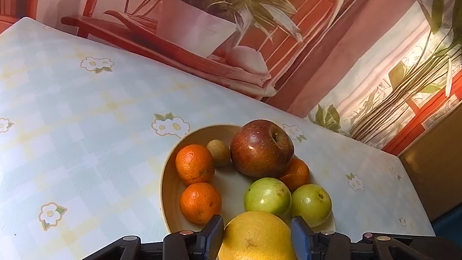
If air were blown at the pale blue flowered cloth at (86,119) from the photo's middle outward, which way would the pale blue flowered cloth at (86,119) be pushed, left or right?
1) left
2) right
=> 1)
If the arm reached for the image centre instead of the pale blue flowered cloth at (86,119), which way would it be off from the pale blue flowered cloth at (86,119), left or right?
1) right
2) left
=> 1)
